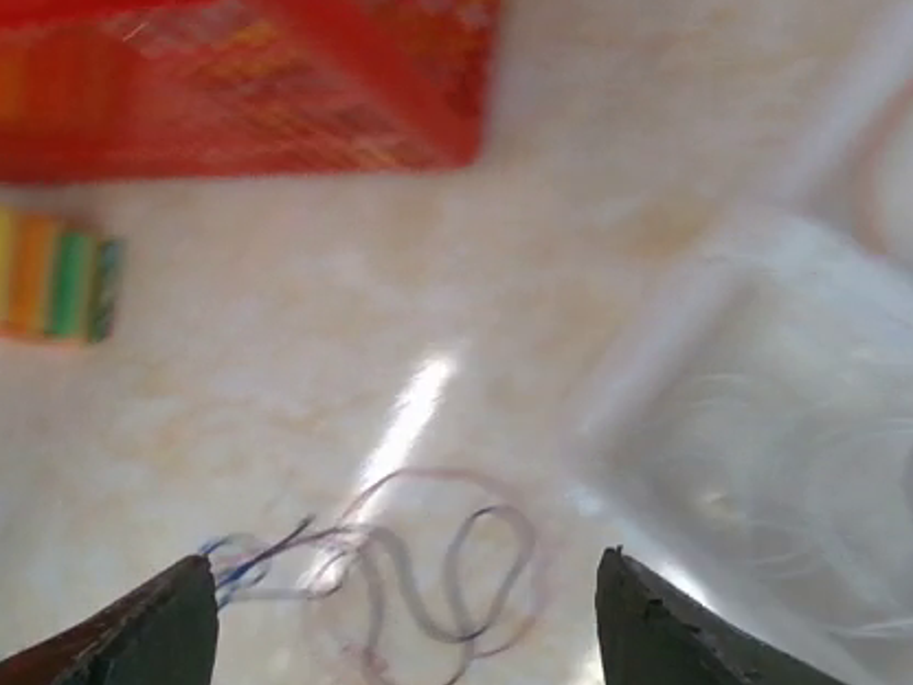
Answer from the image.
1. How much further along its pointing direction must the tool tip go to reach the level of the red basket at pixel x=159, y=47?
23.0 cm
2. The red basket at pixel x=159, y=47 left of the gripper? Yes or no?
yes
